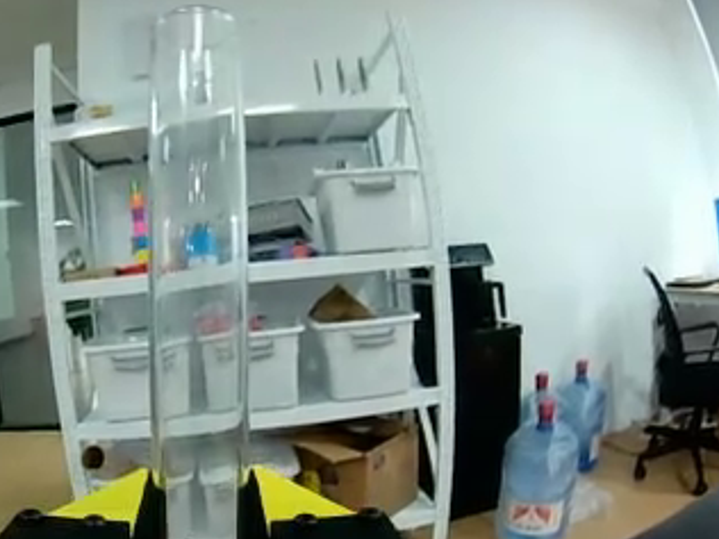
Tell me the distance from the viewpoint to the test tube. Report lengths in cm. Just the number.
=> 9
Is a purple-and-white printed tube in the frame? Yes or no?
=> No.
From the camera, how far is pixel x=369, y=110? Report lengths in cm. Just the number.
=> 143
